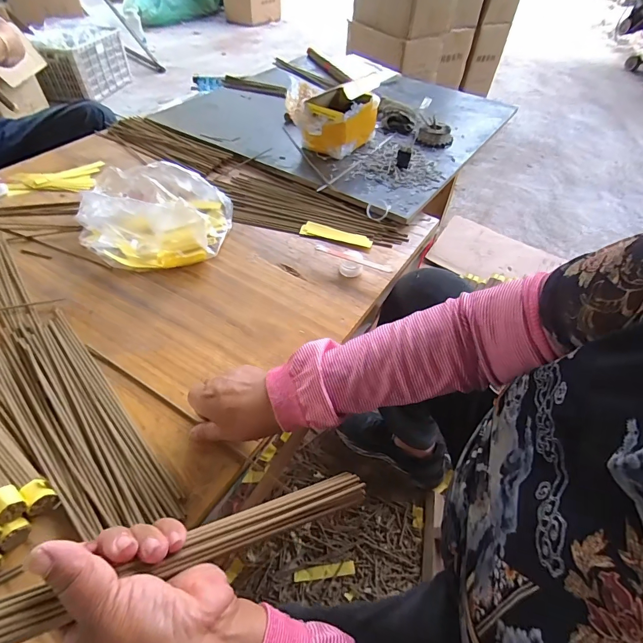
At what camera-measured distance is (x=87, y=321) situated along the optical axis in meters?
0.50

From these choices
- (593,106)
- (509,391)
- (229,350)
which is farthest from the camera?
(593,106)

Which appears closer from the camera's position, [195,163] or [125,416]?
[125,416]

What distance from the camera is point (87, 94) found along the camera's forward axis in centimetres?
191.6

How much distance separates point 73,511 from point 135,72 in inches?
105.48

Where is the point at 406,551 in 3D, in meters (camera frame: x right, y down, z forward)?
(0.159, 0.433, 0.716)

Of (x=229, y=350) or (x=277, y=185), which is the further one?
(x=277, y=185)

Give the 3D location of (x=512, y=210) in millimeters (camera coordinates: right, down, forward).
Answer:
(733, -428, 1460)

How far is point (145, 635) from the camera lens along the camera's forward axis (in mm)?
192

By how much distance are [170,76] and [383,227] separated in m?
2.29

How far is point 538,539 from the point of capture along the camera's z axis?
8.52 inches

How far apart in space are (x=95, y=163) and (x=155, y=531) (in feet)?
2.51

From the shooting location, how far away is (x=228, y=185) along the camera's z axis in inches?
28.83

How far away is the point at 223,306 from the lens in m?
0.53

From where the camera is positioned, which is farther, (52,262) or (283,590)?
(283,590)

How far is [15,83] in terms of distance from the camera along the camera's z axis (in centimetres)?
135.5

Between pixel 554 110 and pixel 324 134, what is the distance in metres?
2.08

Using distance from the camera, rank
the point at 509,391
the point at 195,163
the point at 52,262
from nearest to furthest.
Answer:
the point at 509,391, the point at 52,262, the point at 195,163

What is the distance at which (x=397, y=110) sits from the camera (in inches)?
34.44

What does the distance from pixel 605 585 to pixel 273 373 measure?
266mm

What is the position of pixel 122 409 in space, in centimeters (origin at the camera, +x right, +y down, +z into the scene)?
(-21.9, 9.7, 41.9)

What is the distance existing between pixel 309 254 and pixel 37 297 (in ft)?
1.28

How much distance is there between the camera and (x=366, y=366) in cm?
33.9
